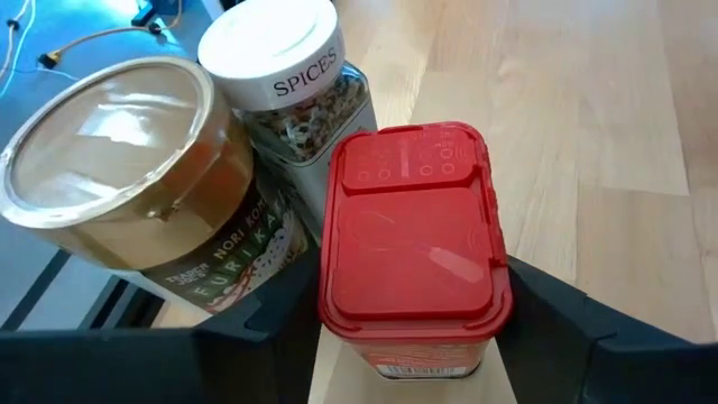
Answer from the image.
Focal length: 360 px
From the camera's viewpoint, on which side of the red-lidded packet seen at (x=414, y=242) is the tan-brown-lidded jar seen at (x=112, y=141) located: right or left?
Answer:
left
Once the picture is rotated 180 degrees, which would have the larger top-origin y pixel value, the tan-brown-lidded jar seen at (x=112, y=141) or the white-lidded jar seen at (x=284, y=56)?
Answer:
the white-lidded jar
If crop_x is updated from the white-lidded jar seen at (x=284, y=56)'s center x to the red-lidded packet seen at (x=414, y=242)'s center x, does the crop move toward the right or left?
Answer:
right
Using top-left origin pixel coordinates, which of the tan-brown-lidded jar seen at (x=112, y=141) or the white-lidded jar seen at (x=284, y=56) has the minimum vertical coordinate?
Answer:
the white-lidded jar
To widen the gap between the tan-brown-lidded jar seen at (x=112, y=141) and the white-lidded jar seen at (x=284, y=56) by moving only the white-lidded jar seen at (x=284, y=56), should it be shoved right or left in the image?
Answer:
right
